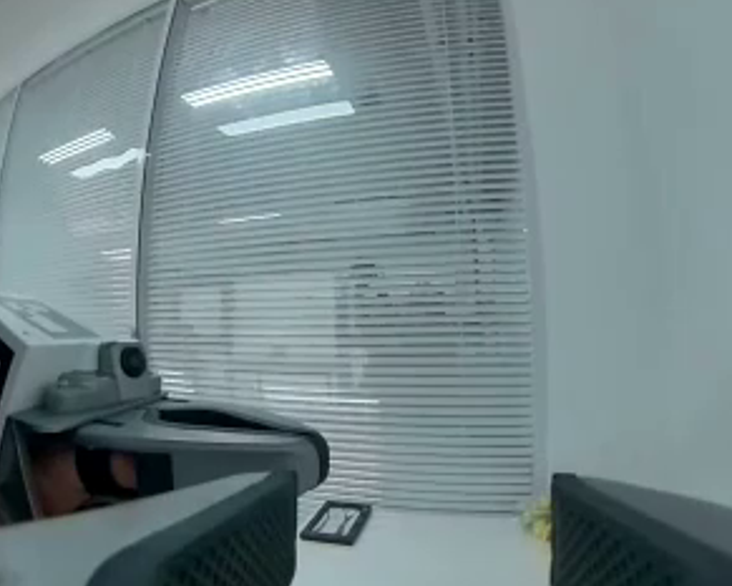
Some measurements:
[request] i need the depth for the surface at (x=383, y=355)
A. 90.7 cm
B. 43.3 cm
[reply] A
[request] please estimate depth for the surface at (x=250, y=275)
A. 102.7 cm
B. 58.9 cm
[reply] A
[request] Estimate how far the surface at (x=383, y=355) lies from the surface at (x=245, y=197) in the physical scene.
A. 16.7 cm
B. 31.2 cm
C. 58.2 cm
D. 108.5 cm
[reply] C
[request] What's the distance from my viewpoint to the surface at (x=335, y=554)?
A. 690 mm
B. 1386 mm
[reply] A
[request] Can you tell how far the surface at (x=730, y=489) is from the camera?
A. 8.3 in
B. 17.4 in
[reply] B
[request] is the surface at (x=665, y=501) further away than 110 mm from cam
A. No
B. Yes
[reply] A
